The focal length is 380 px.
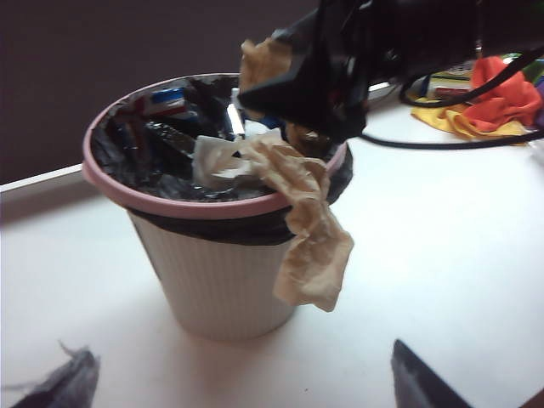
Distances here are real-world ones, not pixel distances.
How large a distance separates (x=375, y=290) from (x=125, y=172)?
0.378m

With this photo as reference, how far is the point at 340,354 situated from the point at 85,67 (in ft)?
1.941

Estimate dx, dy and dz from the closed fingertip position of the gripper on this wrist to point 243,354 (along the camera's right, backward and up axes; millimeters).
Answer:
(-36, -389, -148)

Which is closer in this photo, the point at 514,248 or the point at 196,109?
the point at 196,109

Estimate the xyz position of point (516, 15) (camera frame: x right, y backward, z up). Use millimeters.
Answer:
(133, -217, 106)

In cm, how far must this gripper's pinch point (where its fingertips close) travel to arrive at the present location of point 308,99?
19.6

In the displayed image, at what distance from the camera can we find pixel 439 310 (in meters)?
0.530

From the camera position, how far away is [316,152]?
1.116 ft

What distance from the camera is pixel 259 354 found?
1.584 ft

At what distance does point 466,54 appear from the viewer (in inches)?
9.44

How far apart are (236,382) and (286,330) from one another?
0.090 metres

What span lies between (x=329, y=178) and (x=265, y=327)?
0.811ft

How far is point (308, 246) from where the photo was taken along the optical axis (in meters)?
0.295

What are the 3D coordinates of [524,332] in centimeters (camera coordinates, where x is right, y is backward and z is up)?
(31.9, -50.5, -16.7)

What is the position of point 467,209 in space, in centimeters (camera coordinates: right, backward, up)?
(33.1, -68.4, -0.8)

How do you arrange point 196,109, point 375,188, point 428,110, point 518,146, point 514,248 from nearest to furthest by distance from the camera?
1. point 196,109
2. point 514,248
3. point 375,188
4. point 518,146
5. point 428,110

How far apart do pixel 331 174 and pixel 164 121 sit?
181 mm

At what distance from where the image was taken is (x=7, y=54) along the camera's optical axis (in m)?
0.574

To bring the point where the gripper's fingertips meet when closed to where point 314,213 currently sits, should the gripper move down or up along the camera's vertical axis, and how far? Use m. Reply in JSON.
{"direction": "up", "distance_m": 0.031}

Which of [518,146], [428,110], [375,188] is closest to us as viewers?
[375,188]

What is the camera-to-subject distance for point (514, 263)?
591 millimetres

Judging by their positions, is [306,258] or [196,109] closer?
[306,258]

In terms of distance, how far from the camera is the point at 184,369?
1.540ft

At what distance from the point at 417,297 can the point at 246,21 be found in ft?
1.859

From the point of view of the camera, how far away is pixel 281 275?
283 mm

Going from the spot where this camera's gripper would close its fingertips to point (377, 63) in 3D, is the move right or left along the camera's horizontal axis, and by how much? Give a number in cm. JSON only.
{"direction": "right", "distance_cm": 7.2}
